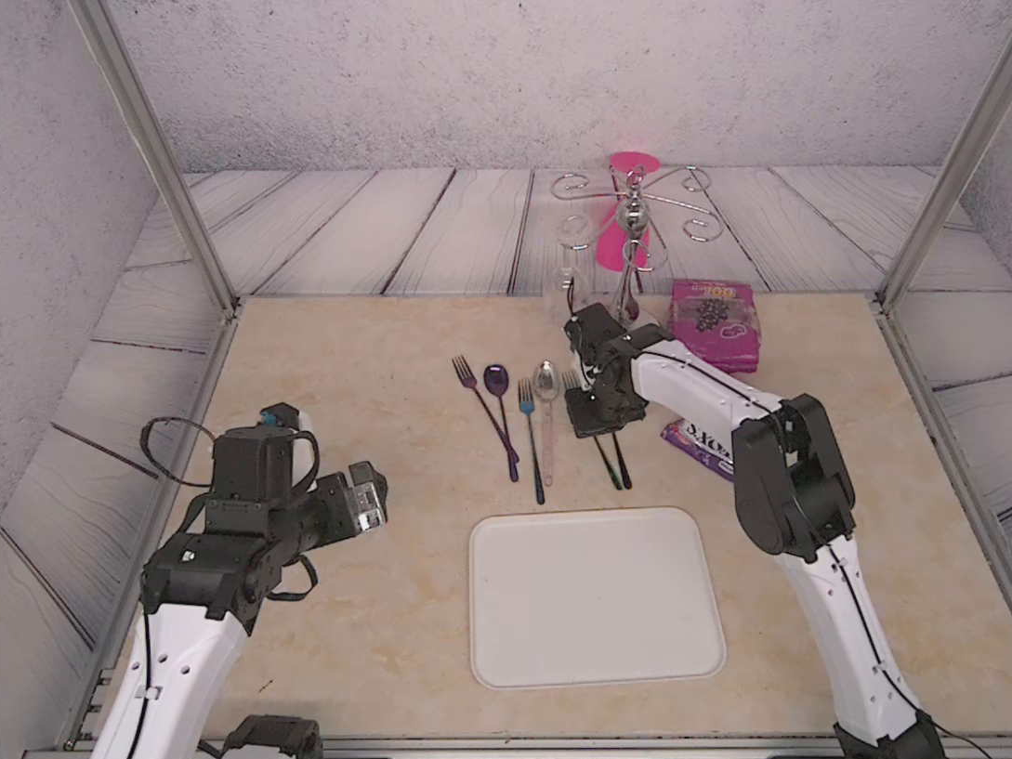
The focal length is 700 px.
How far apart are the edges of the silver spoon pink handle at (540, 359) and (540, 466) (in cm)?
17.0
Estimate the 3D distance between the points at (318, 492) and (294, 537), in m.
0.072
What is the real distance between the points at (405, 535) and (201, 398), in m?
0.468
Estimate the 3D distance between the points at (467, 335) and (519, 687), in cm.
56.8
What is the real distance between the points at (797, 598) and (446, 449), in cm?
53.6
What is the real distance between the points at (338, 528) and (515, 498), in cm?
34.9
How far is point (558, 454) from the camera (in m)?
1.033
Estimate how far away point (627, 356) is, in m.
0.784
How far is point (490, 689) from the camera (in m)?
0.815
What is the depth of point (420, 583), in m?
0.906
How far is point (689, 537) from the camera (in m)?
0.940
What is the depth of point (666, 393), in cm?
74.5
